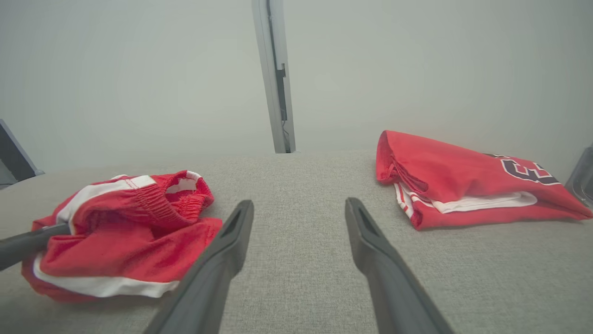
Estimate the camera's range to the garment at (135, 227).
1: 0.095 m
2: 0.571 m
3: 0.315 m
4: 0.173 m
4
Distance of the garment at (135, 227) relative to the spot at pixel (230, 98)?
1: 0.343 m
2: 0.575 m
2
Would you say the spot at pixel (464, 143) or the spot at pixel (203, 298) is farther from the camera?
1: the spot at pixel (464, 143)
2: the spot at pixel (203, 298)
1
I need the actual distance from the spot at pixel (455, 157) to the spot at pixel (203, 298), not the on-screen one.
1: 0.152 m
2: 0.684 m
3: 0.323 m
3
Find the depth of the spot at pixel (455, 157).
1: 0.284 m
2: 0.401 m
1
what is distance of the spot at pixel (230, 98) to the camera
1: 0.336 m
2: 0.666 m
2
If you stretched a string from the spot at pixel (464, 143) straight to the spot at pixel (112, 194), how long would it be?
1: 6.214 m
2: 0.840 m
3: 1.636 m
4: 3.189 m
2
What's the z-distance of the spot at pixel (318, 161) from the camera?
1: 0.392 m
2: 0.728 m
1
